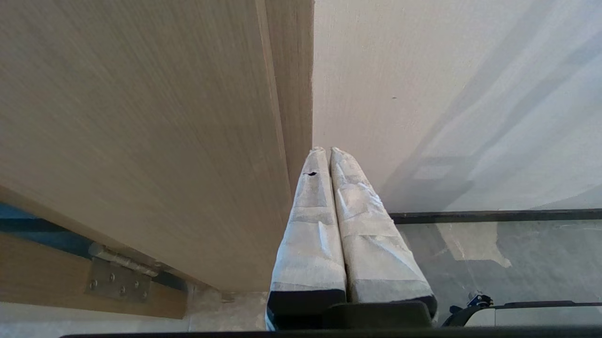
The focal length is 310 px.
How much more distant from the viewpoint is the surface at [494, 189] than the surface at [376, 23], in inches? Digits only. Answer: 12.9
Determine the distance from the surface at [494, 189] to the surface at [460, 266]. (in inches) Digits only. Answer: 7.6
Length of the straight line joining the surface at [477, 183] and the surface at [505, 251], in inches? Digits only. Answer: 9.5
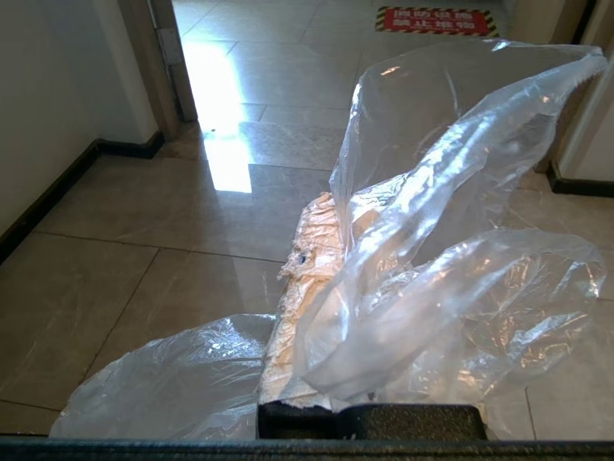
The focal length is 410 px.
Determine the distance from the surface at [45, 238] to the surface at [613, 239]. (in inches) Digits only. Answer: 55.8
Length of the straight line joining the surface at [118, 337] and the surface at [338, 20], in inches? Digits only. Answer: 77.7
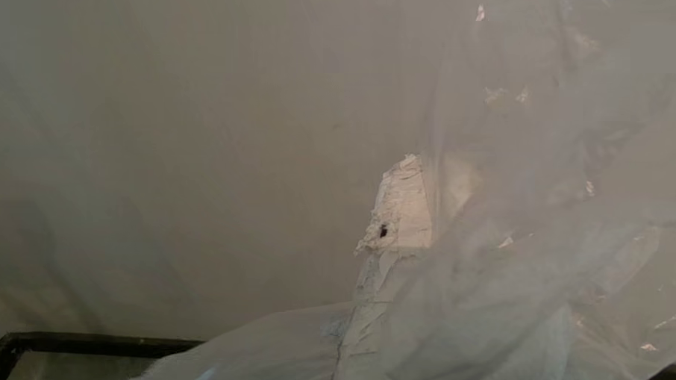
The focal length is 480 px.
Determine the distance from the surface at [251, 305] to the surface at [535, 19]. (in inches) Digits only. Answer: 20.9
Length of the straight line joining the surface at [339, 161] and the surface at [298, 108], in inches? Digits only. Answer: 2.8
